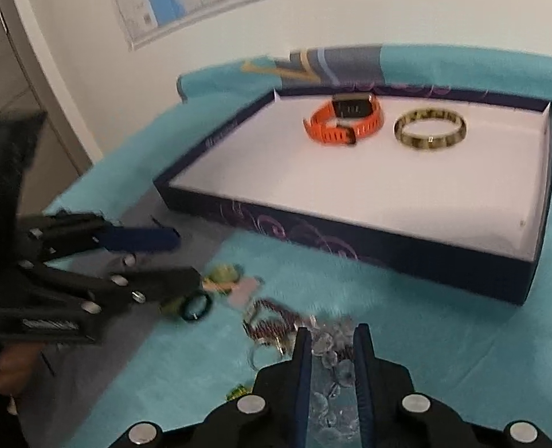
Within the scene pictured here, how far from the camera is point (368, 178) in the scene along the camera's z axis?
24.8cm

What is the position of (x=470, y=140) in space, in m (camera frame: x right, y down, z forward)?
(0.152, -0.070, 0.243)

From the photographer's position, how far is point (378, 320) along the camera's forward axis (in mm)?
162

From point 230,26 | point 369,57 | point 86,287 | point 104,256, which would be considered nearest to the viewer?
point 86,287

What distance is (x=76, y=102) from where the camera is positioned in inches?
47.90

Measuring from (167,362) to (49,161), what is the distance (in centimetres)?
140.3

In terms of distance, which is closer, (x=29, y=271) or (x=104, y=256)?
(x=29, y=271)

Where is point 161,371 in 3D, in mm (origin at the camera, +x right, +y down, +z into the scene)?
(-70, 84, 186)

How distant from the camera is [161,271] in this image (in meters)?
0.188

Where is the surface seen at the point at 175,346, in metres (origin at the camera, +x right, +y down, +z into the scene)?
(-0.063, 0.072, 0.197)

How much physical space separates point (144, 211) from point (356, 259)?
232 millimetres

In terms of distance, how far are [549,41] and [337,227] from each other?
0.993 ft

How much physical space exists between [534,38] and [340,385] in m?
0.362

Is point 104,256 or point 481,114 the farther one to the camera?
point 104,256

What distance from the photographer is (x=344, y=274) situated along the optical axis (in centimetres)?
19.2

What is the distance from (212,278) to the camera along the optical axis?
218mm

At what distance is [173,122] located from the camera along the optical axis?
54.1 centimetres

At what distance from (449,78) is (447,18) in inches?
2.80

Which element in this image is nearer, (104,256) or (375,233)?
(375,233)

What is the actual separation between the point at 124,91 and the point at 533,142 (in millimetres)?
981

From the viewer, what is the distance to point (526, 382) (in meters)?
0.108

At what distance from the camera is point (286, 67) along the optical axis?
470 mm

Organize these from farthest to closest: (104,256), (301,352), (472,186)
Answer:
(104,256) > (472,186) > (301,352)
